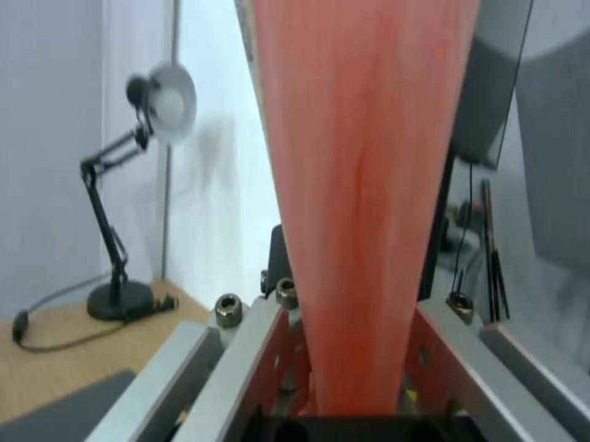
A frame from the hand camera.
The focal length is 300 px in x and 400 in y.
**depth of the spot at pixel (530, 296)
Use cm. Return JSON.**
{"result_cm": 208.7}

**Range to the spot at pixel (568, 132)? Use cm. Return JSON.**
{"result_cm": 109.5}

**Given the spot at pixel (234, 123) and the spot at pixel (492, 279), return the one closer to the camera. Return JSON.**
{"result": "spot at pixel (234, 123)"}

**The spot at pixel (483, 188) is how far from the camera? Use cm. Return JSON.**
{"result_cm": 210.4}

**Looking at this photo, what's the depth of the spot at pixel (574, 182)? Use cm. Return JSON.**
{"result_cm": 113.0}

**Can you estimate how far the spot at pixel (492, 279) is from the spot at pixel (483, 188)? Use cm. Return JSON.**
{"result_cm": 48.3}

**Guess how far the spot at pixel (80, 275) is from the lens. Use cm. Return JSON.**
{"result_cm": 112.4}

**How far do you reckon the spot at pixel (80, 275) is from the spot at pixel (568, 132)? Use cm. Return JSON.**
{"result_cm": 187.2}

